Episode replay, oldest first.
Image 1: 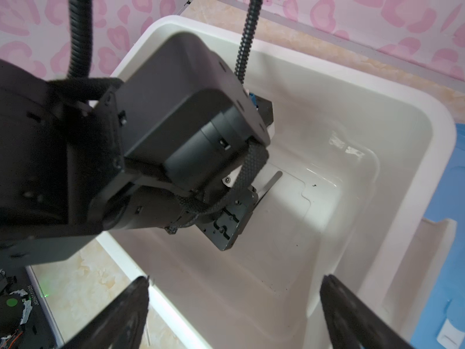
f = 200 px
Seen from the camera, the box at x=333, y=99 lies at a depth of eighteen centimetres.
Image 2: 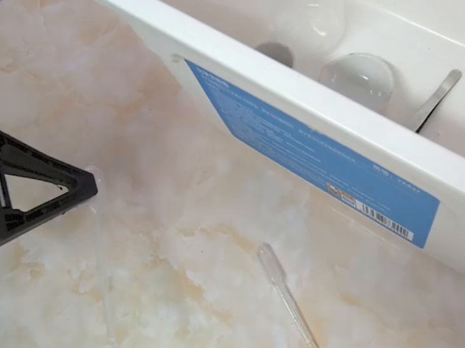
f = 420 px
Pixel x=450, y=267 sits twenty-nine centimetres from the camera.
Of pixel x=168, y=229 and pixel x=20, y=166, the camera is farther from pixel x=168, y=229.
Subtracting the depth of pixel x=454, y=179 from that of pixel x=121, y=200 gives twenty-five centimetres.
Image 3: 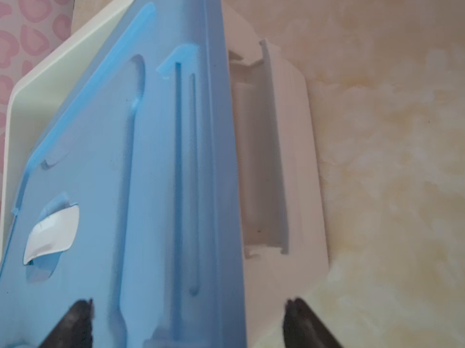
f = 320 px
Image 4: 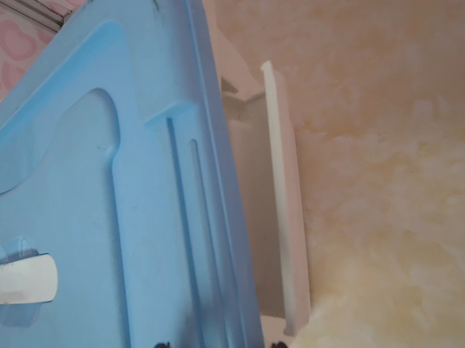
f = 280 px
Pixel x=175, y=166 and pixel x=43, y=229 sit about eleven centimetres from each other.
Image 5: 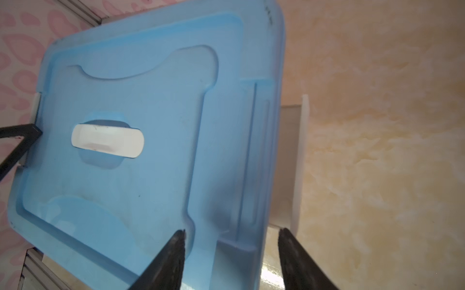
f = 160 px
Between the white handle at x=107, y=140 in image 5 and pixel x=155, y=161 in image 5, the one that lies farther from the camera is the white handle at x=107, y=140 in image 5.
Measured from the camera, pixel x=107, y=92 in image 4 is thirteen centimetres away.
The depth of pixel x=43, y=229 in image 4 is fifteen centimetres.
